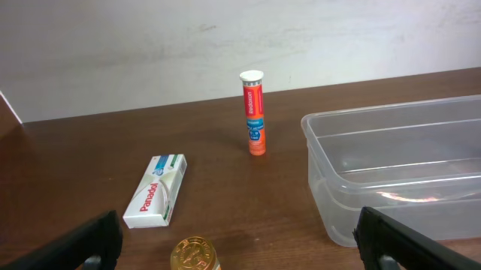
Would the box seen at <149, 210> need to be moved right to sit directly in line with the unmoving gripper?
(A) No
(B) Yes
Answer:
(B)
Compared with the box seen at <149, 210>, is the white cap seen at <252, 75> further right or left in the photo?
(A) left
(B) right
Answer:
(B)
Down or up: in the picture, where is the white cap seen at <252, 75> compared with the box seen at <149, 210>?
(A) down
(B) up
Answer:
(B)
